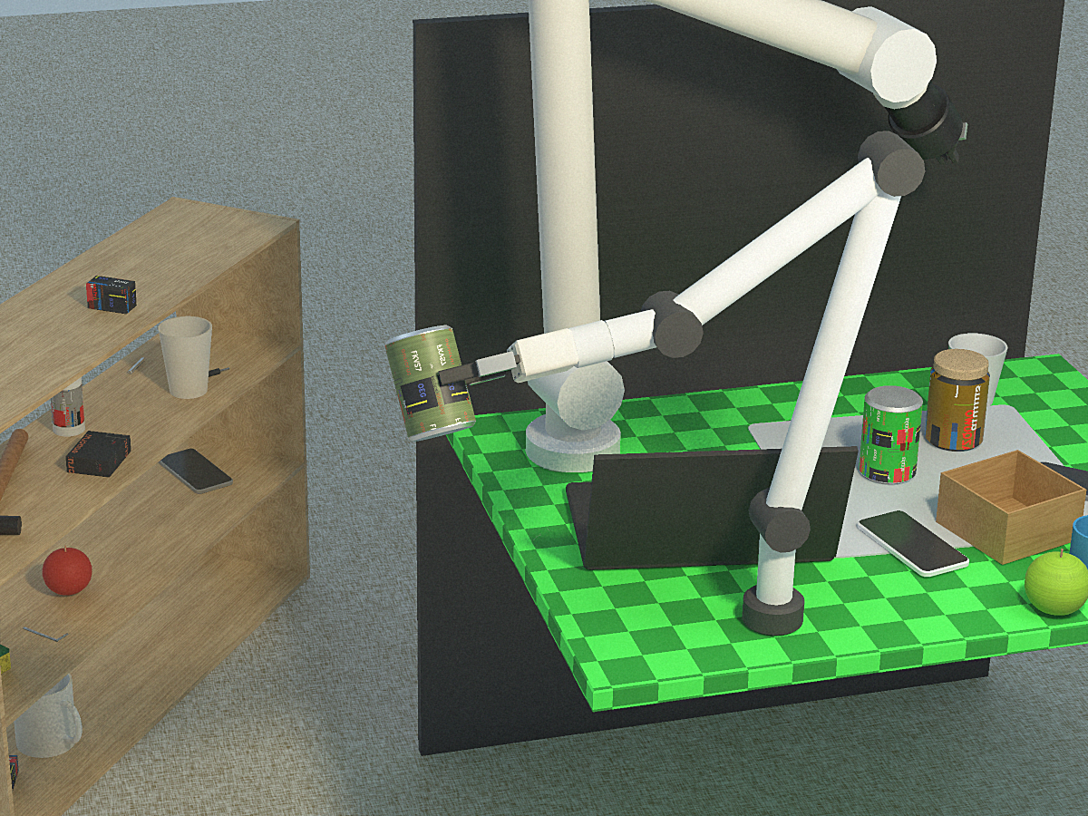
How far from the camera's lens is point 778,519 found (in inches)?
106.76

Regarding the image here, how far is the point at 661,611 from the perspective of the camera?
9.265 feet

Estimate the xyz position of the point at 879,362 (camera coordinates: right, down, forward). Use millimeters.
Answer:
(494, -68, 3570)

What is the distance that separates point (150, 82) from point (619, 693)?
4163 millimetres

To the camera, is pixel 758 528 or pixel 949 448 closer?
pixel 758 528

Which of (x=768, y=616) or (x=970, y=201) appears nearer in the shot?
(x=768, y=616)

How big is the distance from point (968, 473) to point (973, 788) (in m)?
0.762

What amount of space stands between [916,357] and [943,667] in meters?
0.561

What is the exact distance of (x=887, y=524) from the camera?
9.848ft

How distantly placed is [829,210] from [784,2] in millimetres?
478

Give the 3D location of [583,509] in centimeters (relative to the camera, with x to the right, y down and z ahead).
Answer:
(4.9, 12.6, 301.7)

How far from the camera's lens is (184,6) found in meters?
7.140

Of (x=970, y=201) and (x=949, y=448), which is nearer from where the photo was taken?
(x=949, y=448)

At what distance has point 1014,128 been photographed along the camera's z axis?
11.355 ft

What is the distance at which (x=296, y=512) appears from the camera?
160.42 inches

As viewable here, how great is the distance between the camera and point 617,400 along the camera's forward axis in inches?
122.73

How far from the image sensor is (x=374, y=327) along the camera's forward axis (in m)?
5.075

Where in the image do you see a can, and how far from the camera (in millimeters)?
[890,434], 3080 millimeters
